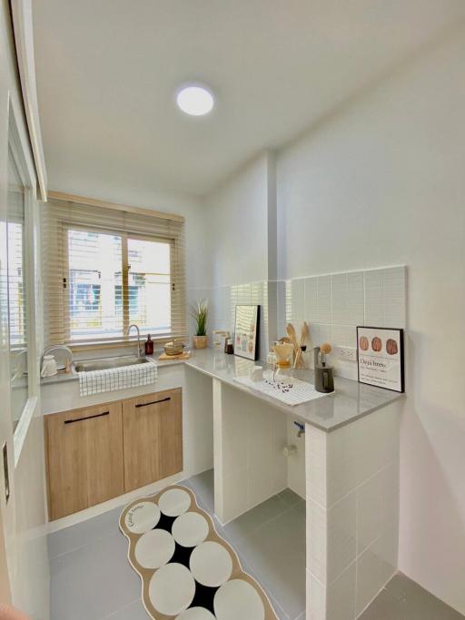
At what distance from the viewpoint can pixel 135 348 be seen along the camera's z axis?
7.14 ft

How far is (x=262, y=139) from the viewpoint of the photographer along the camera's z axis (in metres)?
1.67

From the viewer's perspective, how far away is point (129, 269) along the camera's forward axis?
2.17 meters

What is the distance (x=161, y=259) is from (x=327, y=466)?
202cm

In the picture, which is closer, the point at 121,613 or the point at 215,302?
the point at 121,613

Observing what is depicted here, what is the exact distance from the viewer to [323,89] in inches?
50.8

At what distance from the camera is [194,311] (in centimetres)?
252

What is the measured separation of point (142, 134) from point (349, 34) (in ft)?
3.90

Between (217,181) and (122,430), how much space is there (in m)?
2.09

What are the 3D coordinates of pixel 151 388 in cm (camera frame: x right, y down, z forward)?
(-57, 55, 178)

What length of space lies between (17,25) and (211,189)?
184cm

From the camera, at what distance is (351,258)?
1.38 m

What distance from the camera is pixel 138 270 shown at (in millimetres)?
2225

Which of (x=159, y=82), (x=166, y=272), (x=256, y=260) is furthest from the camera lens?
(x=166, y=272)

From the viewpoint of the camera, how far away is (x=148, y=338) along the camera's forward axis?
2195 millimetres

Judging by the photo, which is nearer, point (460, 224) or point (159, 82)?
point (460, 224)

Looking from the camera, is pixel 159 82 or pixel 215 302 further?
pixel 215 302

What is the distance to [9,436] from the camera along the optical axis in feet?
1.90

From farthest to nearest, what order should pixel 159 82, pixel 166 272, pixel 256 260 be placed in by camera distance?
1. pixel 166 272
2. pixel 256 260
3. pixel 159 82

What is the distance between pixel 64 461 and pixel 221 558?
1025 millimetres

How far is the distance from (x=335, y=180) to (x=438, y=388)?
1.17 metres

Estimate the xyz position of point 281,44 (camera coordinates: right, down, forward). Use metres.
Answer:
(0.20, -1.10, 1.06)

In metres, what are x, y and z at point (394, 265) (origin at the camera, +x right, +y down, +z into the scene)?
(0.77, -0.21, 1.21)
